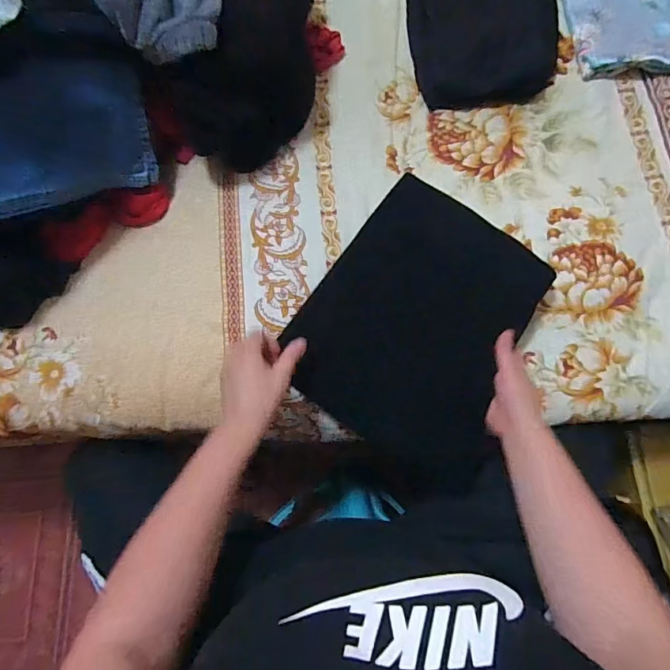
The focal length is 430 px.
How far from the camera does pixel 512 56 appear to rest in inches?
25.94

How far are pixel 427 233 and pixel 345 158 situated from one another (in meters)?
0.176

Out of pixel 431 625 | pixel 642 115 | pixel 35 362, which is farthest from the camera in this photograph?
pixel 642 115

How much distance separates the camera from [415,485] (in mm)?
591

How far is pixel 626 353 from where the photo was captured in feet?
1.895

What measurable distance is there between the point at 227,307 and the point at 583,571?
46.9 centimetres

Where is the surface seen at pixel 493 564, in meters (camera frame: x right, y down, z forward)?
(0.181, 0.260, 0.522)

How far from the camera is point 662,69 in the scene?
24.86 inches

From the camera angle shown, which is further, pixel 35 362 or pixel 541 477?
pixel 35 362

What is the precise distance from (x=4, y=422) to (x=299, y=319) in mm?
412

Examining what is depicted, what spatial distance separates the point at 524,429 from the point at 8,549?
46.63 inches

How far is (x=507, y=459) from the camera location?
50.1 cm

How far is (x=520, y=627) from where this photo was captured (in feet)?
0.910

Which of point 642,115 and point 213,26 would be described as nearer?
point 213,26

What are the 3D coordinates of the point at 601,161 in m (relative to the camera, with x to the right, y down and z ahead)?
(0.385, -0.255, 0.626)

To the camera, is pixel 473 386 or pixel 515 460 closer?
pixel 515 460

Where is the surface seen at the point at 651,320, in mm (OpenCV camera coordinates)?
(411, -22, 578)

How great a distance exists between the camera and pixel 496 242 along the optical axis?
0.559 m

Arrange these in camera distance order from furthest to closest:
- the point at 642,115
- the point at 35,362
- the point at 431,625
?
the point at 642,115
the point at 35,362
the point at 431,625

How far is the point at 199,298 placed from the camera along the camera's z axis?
0.578m

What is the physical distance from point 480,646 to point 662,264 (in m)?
0.555

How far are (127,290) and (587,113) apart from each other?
0.716m

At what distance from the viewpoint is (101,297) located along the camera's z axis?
57.8cm
